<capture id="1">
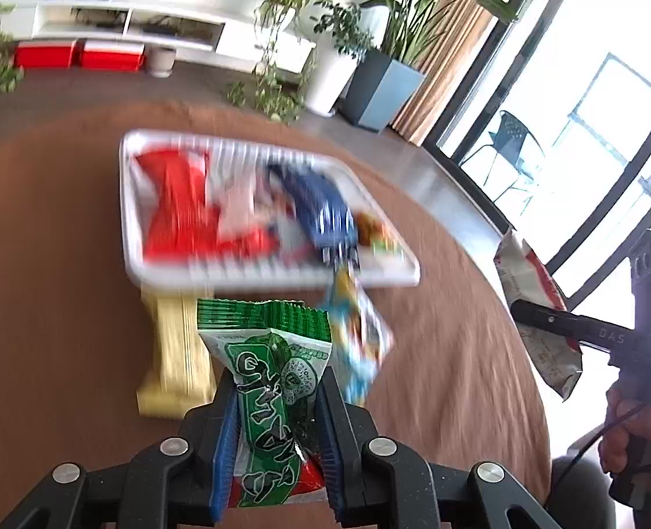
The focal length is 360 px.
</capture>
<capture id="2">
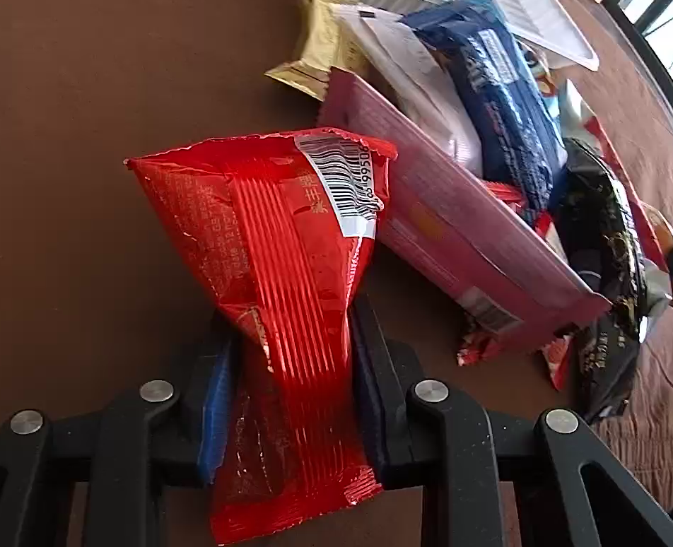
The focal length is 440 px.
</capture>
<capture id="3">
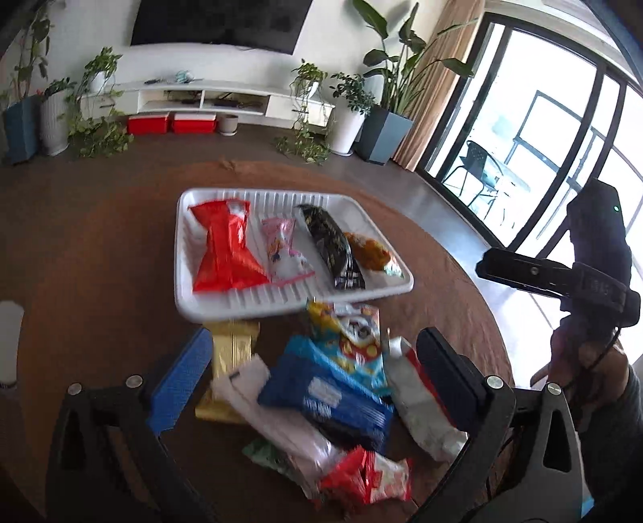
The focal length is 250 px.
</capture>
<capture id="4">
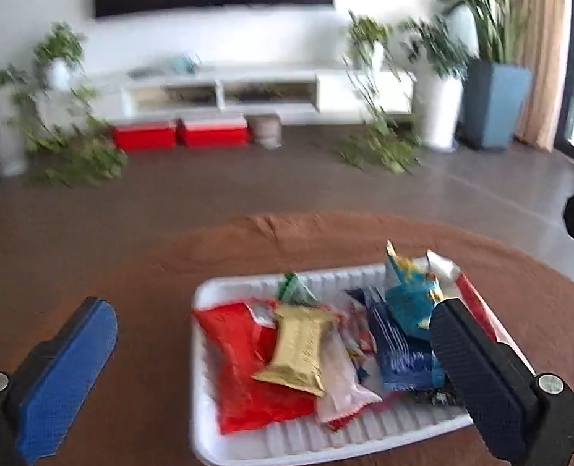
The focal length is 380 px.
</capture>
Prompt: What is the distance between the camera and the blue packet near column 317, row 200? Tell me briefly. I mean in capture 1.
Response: About 12.1 inches from the camera.

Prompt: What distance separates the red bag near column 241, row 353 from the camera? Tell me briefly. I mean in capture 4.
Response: Maybe 10.0 inches.

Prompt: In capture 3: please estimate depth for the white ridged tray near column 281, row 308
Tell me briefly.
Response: Estimated at 8.9 inches.

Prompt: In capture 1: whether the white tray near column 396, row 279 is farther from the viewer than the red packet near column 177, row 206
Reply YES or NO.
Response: YES

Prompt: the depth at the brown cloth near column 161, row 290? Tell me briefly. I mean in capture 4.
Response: It's about 14.5 inches away.

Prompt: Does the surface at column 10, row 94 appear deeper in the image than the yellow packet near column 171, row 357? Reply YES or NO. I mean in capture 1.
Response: YES

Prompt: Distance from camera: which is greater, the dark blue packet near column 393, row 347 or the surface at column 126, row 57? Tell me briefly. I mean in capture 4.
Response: The surface at column 126, row 57 sits farther back.

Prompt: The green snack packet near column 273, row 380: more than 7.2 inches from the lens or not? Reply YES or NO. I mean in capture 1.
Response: NO

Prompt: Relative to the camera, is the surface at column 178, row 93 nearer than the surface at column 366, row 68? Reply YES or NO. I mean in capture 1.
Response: YES

